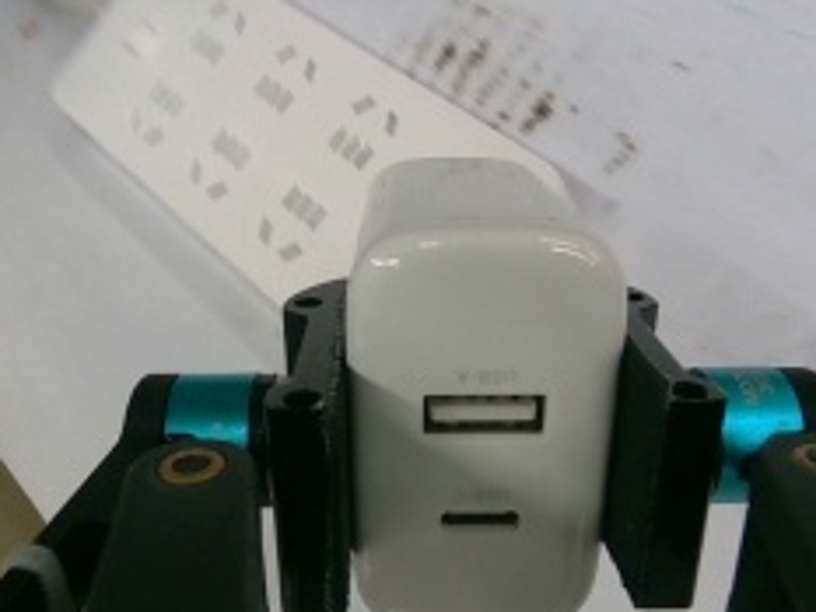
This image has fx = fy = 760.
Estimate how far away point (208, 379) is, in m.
0.092
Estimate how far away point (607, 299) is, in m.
0.088
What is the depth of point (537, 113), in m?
0.261
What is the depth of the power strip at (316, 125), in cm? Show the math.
Physical span: about 8.5 cm
Endpoints: (232, 262), (362, 51)
Apparent span = sqrt((362 - 232)^2 + (262 - 51)^2) = 248 px
Depth = focal length * physical span / apparent span = 760 * 8.5 / 248 = 26.0 cm
